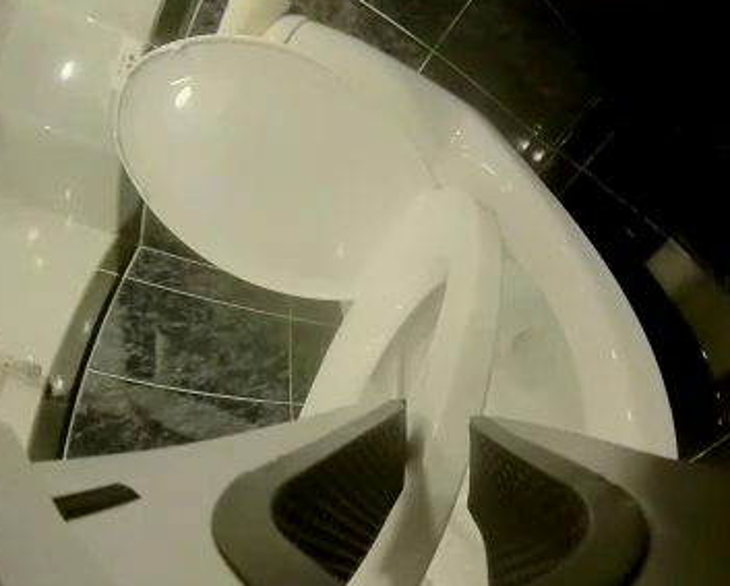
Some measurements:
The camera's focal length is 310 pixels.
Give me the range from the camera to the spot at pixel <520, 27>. Approximately 43.0 cm.
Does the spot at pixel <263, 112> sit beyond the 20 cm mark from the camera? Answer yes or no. Yes.
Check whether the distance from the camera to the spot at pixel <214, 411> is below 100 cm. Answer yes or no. Yes.
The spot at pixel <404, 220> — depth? Approximately 41.9 cm.
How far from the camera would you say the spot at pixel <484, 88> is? Approximately 52.7 cm.
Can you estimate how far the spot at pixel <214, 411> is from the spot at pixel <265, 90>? Approximately 56.2 cm.
